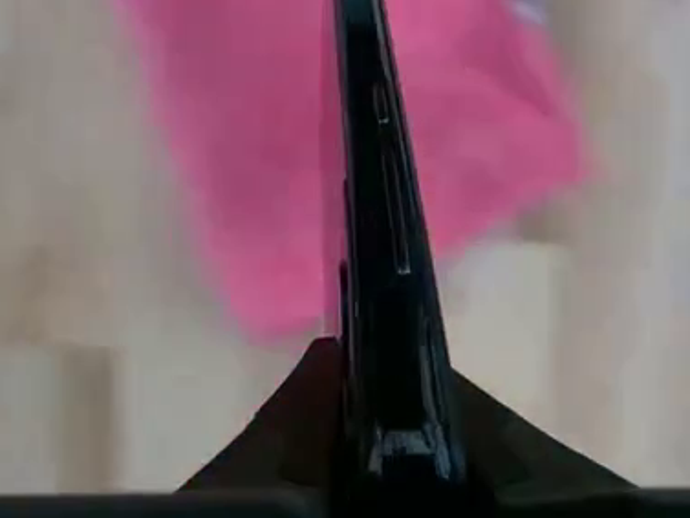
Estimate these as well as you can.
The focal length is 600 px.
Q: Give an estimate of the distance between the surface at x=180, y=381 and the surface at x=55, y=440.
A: about 1.8 inches
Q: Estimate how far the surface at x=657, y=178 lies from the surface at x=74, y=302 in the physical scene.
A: about 9.7 inches
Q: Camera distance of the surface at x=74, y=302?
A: about 8.0 inches
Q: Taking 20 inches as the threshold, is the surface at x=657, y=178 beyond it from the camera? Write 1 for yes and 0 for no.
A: 0
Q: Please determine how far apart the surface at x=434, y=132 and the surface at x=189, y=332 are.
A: about 4.6 inches
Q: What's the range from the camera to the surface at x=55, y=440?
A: about 7.8 inches
